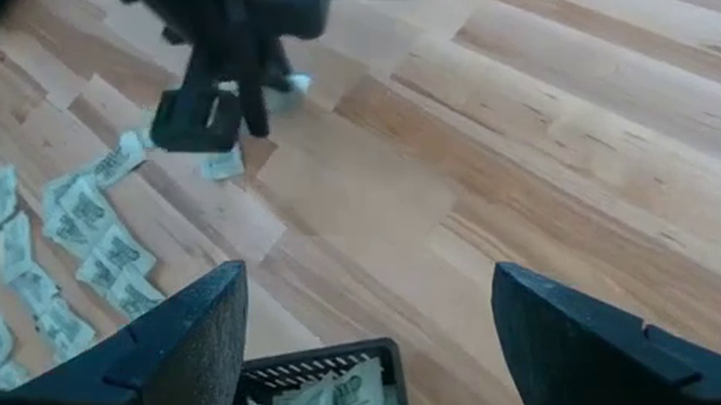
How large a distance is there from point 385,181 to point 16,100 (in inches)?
16.34

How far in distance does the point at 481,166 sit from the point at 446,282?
0.079 meters

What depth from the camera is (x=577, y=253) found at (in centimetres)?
30.7

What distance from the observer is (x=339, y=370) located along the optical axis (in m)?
0.292

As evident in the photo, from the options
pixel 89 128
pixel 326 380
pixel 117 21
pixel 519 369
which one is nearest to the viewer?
pixel 519 369

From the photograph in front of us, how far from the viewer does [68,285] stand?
0.407 m

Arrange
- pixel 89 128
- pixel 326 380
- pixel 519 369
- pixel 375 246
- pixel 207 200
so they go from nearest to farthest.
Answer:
pixel 519 369
pixel 326 380
pixel 375 246
pixel 207 200
pixel 89 128

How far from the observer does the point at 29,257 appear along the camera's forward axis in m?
0.430

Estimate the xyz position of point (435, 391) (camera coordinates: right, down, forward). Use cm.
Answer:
(4.3, 11.0, 30.6)

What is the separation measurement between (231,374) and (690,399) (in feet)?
0.229

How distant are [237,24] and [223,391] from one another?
0.818 ft

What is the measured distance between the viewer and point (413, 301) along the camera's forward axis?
0.326 meters

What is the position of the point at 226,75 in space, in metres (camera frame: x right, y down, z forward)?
(-0.083, -0.079, 0.315)

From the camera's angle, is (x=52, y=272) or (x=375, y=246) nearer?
(x=375, y=246)

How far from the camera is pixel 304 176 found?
1.238ft

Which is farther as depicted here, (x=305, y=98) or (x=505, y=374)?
(x=305, y=98)

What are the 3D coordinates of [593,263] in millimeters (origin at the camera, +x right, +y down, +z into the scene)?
(133, 35, 303)

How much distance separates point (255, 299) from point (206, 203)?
91 mm

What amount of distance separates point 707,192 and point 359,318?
213mm

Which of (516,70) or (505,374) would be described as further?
(516,70)

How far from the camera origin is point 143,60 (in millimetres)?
470

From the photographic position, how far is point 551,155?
33.0 centimetres

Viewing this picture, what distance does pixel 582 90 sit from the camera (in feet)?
1.108
